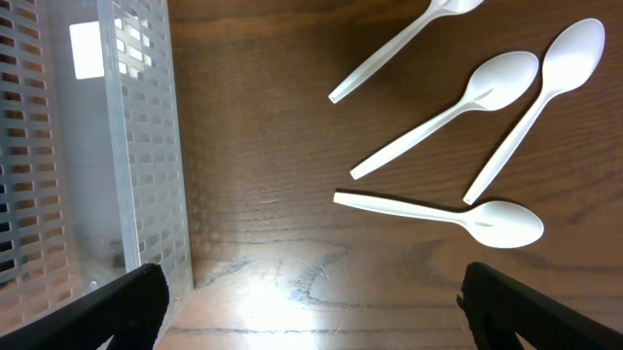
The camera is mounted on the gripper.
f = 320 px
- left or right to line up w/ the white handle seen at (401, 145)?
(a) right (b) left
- (a)
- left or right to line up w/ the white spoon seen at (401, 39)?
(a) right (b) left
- (a)
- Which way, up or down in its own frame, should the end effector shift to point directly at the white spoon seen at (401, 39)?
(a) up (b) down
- (a)
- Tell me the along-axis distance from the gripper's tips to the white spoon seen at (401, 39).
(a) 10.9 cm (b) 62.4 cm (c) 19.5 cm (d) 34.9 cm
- (c)
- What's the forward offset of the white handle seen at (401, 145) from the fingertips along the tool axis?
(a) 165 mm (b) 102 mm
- (a)
